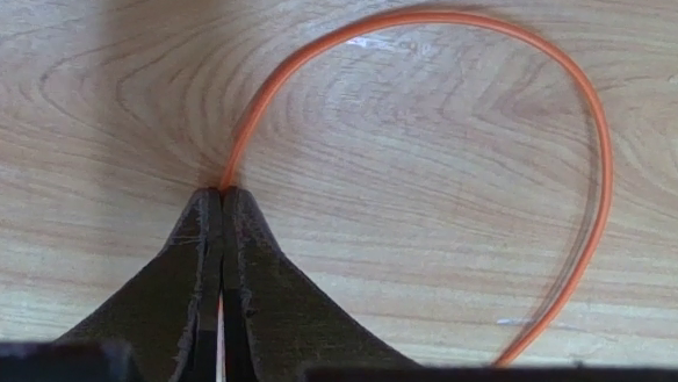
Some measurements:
depth from camera for pixel (x=94, y=168)
Report lengths in inches. A rough figure will do.
Answer:
6 inches
What's the distance from my viewpoint to pixel (x=356, y=1)? Report lengths in inches. A rough figure will do.
Answer:
5 inches
How far from the camera would you say pixel (x=430, y=177) is? Report lengths in inches. A rough figure will do.
Answer:
6 inches
quick q: pixel (x=456, y=276) farther from cam than pixel (x=73, y=218)? True or false?
Answer:
True
